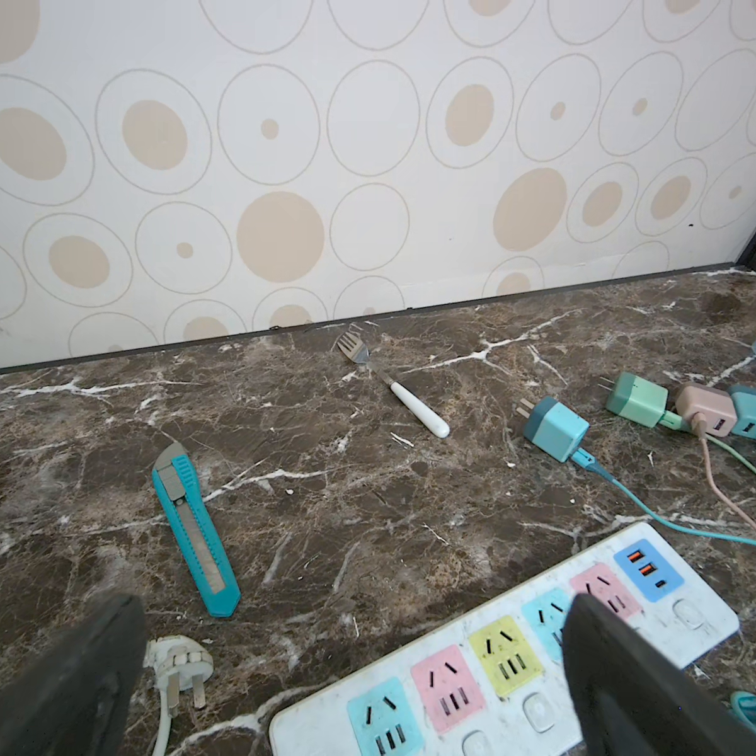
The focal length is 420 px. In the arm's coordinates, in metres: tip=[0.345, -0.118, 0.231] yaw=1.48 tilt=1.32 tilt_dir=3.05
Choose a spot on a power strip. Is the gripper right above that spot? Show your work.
Power strip: pixel (468, 691)
Spot straight below the gripper: below the picture
Offset right in the picture ≈ 0.073 m
Offset up in the picture ≈ 0.037 m
Picture right, in the arm's axes = (cos(yaw), sin(yaw)) = (cos(1.48), sin(1.48)) = (0.091, 0.996)
Picture up, in the arm's axes = (-sin(yaw), cos(yaw)) = (-0.996, 0.091)
Move = offset right × picture right + offset up × picture up = 0.073 × (0.091, 0.996) + 0.037 × (-0.996, 0.091) = (-0.030, 0.076) m
Goal = tip + move = (0.345, -0.118) + (-0.030, 0.076) = (0.315, -0.042) m
Length of the move = √((-0.030)² + 0.076²) = 0.082 m
Lined up (within 0.02 m)? 0.082 ≥ 0.02, so no
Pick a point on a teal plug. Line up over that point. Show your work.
Teal plug: pixel (636, 400)
Spot straight below the gripper: below the picture
Offset right in the picture ≈ 0.291 m
Offset up in the picture ≈ 0.264 m
Picture right, in the arm's axes = (cos(yaw), sin(yaw)) = (cos(1.48), sin(1.48)) = (0.091, 0.996)
Picture up, in the arm's axes = (-sin(yaw), cos(yaw)) = (-0.996, 0.091)
Move = offset right × picture right + offset up × picture up = 0.291 × (0.091, 0.996) + 0.264 × (-0.996, 0.091) = (-0.236, 0.314) m
Goal = tip + move = (0.345, -0.118) + (-0.236, 0.314) = (0.109, 0.196) m
Length of the move = √((-0.236)² + 0.314²) = 0.393 m
Lined up before moving (within 0.02 m)? 0.393 ≥ 0.02, so no
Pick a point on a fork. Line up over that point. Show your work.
Fork: pixel (351, 344)
Spot straight below the gripper: below the picture
Offset right in the picture ≈ 0.008 m
Offset up in the picture ≈ 0.363 m
Picture right, in the arm's axes = (cos(yaw), sin(yaw)) = (cos(1.48), sin(1.48)) = (0.091, 0.996)
Picture up, in the arm's axes = (-sin(yaw), cos(yaw)) = (-0.996, 0.091)
Move = offset right × picture right + offset up × picture up = 0.008 × (0.091, 0.996) + 0.363 × (-0.996, 0.091) = (-0.361, 0.041) m
Goal = tip + move = (0.345, -0.118) + (-0.361, 0.041) = (-0.016, -0.077) m
Length of the move = √((-0.361)² + 0.041²) = 0.363 m
Lined up before moving (within 0.02 m)? 0.363 ≥ 0.02, so no
